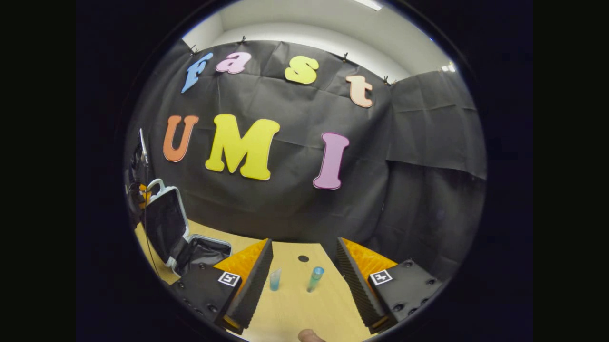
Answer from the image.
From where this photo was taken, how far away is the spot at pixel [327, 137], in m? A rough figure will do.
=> 0.70
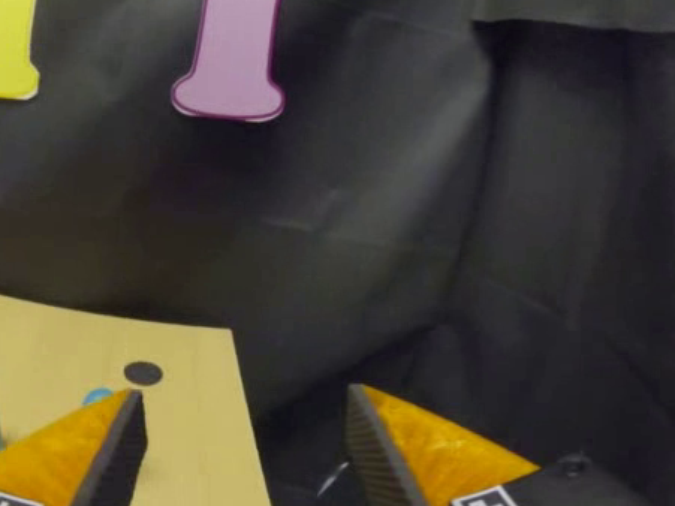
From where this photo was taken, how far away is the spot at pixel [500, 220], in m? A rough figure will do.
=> 0.76
